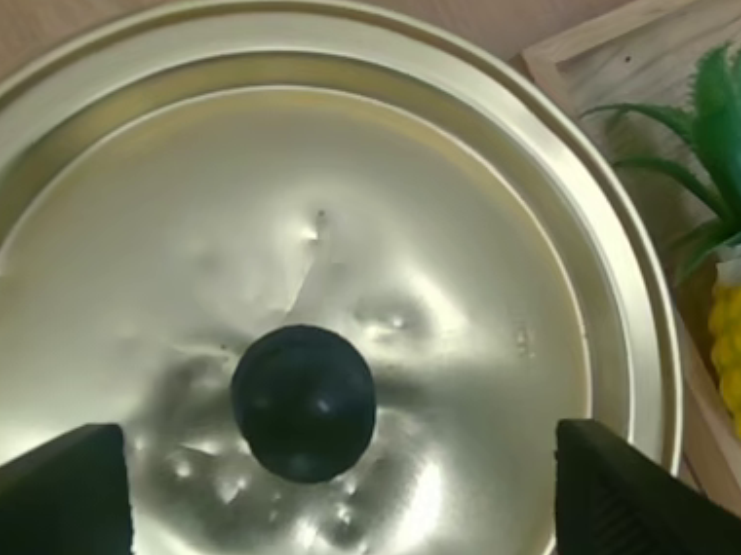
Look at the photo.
> What would you say the width of the black knob is (millimeters)? Return JSON.
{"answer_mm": 25}
> How far does the black knob lie from the point of view of this shot (millimeters)? Return JSON.
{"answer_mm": 135}
> How far into the scene is the lid, counting from the camera (millimeters)? Return JSON.
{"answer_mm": 159}
> Distance from the lid located at (215, 174) to the black knob located at (301, 388) (millimeters)? Return JSON.
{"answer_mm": 52}
